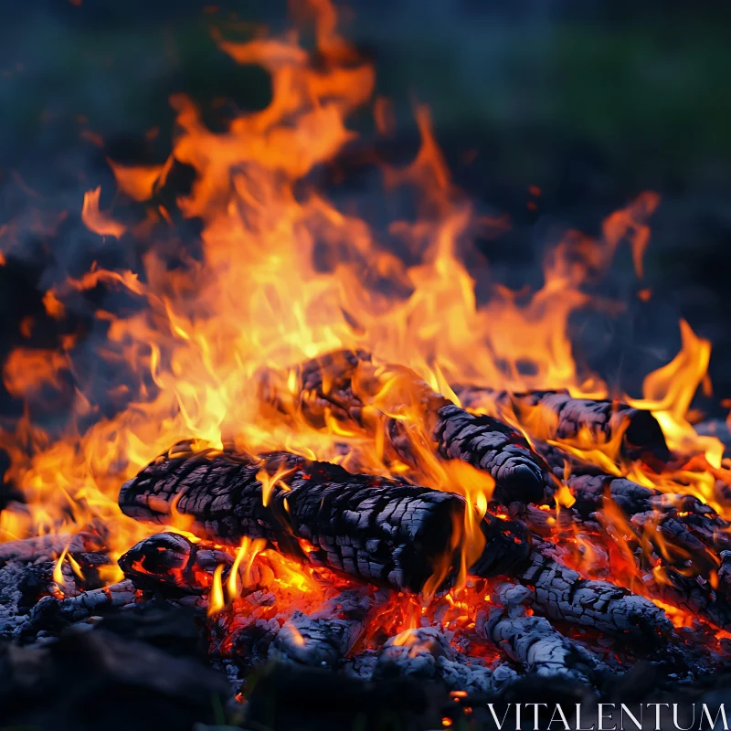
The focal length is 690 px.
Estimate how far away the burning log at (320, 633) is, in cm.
231.4
